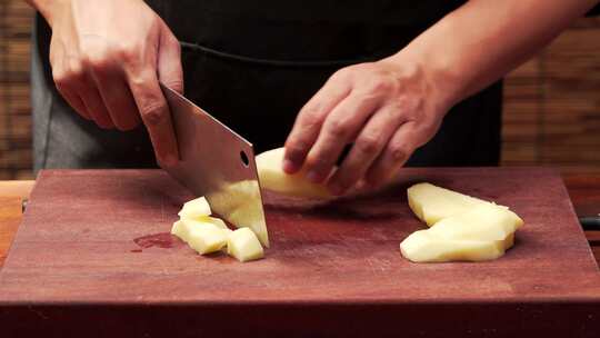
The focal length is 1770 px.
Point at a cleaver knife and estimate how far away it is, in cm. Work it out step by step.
Location: (217, 165)
Edge pixels: (161, 83), (268, 246)
Size in pixels = √((268 − 161)² + (246 − 83)²) = 195 px
Physical size ≈ 16.0 cm
Depth = focal length × physical size ÷ size in pixels = 1770 × 16.0 ÷ 195 = 145.2 cm
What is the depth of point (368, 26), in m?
1.684
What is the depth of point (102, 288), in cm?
133.5
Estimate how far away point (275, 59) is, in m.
1.687
